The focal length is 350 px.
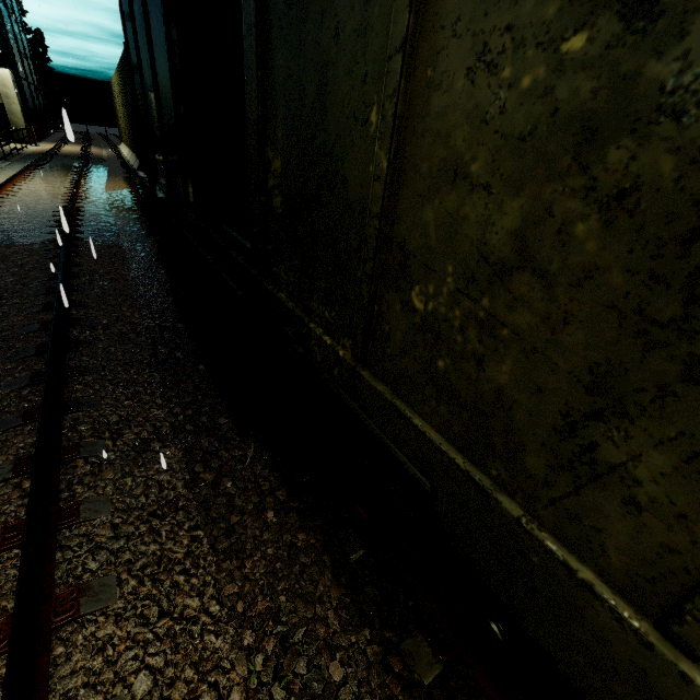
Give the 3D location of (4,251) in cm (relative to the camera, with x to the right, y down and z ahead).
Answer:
(-723, -207, 734)

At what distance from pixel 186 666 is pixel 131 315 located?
5048 mm

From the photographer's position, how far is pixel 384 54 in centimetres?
125

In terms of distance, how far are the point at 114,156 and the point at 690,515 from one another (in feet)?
123

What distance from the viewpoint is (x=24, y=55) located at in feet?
141

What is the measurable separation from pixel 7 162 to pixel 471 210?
94.9 ft

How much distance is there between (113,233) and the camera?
9609mm

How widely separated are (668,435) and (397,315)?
92 centimetres

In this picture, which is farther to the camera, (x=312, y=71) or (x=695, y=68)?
(x=312, y=71)

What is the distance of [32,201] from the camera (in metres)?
11.5

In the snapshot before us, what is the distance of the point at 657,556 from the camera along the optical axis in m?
0.83

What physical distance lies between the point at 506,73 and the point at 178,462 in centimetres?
359

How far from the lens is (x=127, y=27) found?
19.8ft

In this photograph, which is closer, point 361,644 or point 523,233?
point 523,233

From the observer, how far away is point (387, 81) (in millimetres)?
1193

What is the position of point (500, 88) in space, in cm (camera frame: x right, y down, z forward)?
(40, -70, 93)

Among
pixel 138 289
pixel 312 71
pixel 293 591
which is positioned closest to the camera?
pixel 312 71

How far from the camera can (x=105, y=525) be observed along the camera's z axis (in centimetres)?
262

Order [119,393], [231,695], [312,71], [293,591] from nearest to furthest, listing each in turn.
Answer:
[312,71] < [231,695] < [293,591] < [119,393]

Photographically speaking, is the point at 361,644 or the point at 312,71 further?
the point at 361,644

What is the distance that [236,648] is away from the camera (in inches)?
84.3

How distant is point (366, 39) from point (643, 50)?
3.24 ft

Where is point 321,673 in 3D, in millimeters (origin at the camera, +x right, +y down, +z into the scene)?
(-169, 1887, 2043)
